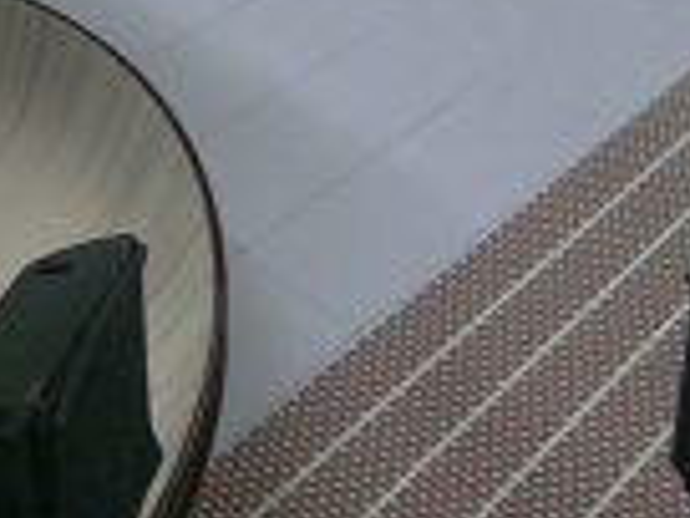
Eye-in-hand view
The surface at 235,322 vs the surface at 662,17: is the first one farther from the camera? no
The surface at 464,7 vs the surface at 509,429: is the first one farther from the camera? yes
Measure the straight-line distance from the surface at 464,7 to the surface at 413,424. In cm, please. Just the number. 12
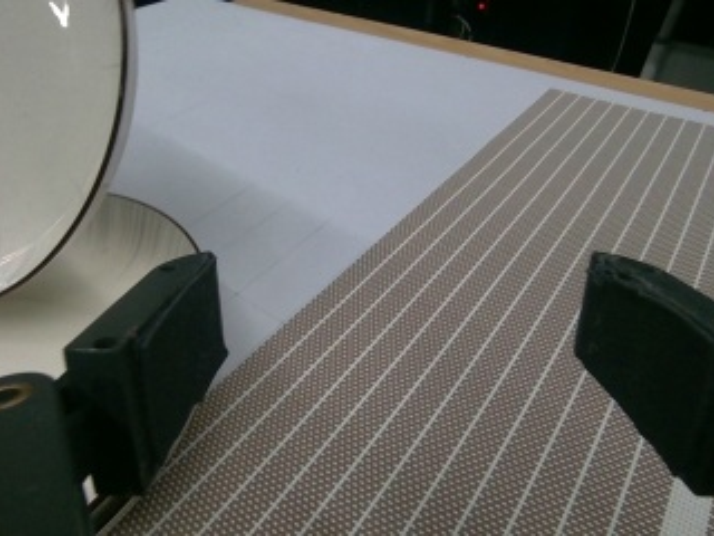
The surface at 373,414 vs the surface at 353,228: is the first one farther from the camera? no
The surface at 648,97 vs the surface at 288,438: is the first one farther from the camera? yes
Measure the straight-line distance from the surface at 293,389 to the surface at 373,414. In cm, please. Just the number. 3
